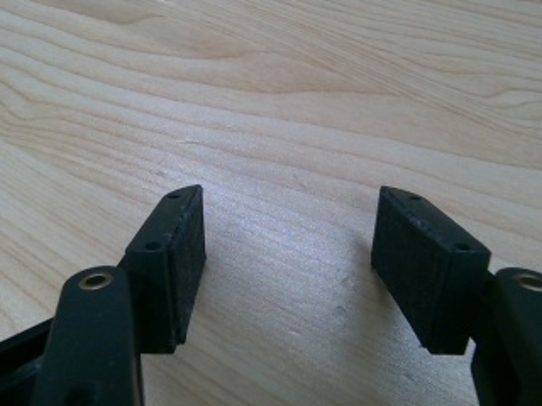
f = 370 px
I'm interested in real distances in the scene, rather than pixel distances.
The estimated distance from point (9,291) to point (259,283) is 7.2 cm.
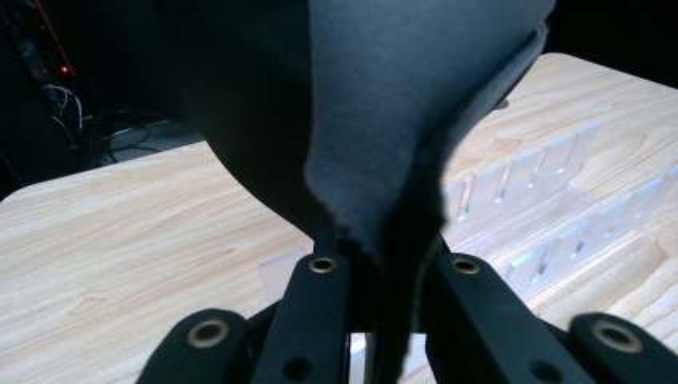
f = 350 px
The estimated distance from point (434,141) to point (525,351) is 4.1 cm.
